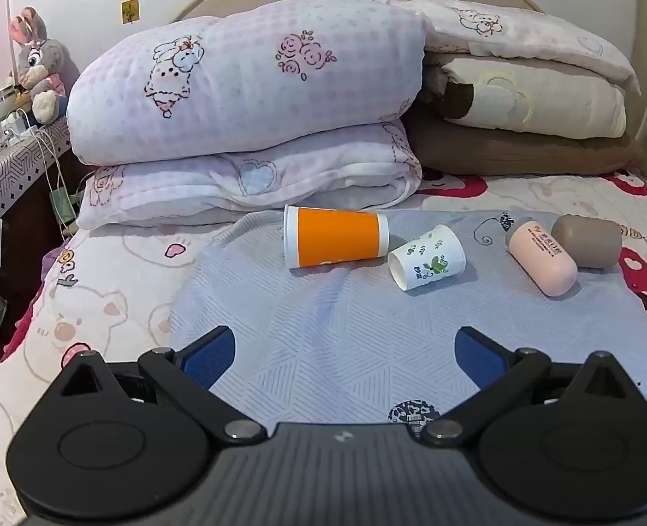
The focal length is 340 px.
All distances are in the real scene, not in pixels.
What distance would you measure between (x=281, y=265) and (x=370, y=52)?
340 mm

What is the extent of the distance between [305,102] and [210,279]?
293mm

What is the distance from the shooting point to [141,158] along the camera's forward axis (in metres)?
0.515

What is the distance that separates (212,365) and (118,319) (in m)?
0.429

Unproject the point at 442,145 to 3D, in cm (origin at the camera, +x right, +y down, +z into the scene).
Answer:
(23.5, -23.2, 62.6)

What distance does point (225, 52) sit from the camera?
43.4 cm

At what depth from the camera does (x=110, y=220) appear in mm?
562

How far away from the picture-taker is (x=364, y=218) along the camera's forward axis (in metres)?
0.454

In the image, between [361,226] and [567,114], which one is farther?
[567,114]

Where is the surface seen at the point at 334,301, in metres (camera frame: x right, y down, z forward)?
(0.013, 0.049, 0.432)

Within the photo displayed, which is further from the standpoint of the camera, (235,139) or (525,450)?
(235,139)

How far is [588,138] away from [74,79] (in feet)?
5.662

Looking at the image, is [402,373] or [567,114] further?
[567,114]

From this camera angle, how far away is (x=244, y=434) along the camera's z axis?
0.062 meters

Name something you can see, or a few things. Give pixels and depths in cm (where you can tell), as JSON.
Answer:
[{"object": "bedside table", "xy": [10, 167]}, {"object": "taupe cup", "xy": [589, 241], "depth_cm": 38.5}, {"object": "pink cup", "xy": [543, 257], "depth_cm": 38.4}, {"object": "light blue cloth", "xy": [337, 333], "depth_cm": 39.7}]

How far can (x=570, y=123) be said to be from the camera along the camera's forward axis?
0.560 m

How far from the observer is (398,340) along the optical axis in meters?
0.382

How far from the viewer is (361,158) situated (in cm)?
53.3
